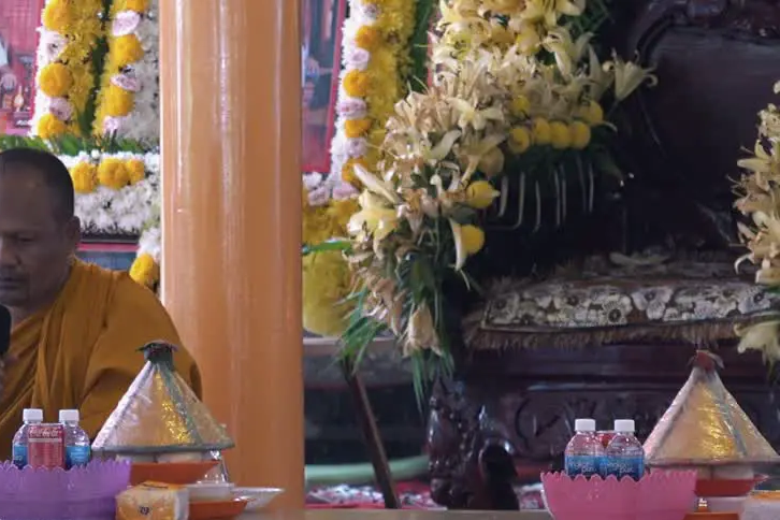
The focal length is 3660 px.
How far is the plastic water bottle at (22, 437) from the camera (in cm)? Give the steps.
Endpoints: (35, 408), (15, 465)
True span ≈ 9.6 cm
Apparent span = √((35 − 15)² + (465 − 408)²) = 60 px
Distance = focal length × true span / apparent span = 3660 × 9.6 / 60 = 585.6 cm
